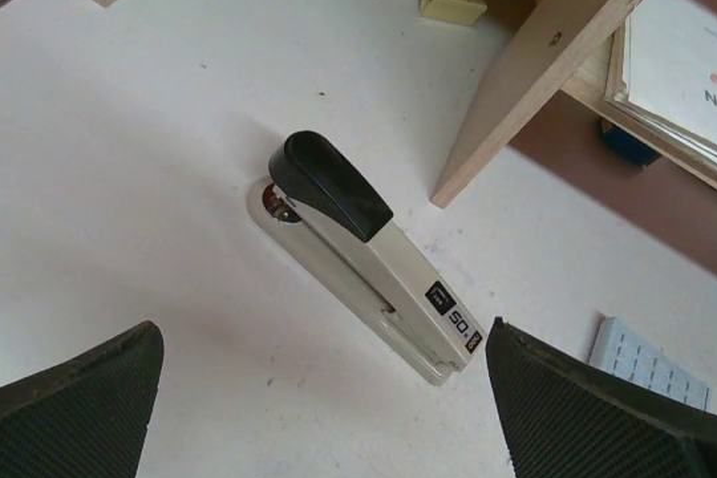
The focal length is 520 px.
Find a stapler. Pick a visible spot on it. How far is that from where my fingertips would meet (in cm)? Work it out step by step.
Where the fingertips would meet: pixel (323, 333), depth ~ 14.9 cm
Stapler: pixel (368, 255), depth ~ 25.7 cm
Forward = object depth - fingertip depth = 25.7 - 14.9 = 10.8 cm
Right of the fingertips ~ 2.1 cm
Down from the fingertips ~ -2.5 cm
Distance = sqrt(forward**2 + right**2 + down**2) = sqrt(10.8**2 + 2.1**2 + (-2.5)**2) = 11.3 cm
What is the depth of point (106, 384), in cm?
11.4
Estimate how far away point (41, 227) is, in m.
0.254
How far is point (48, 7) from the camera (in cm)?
31.2
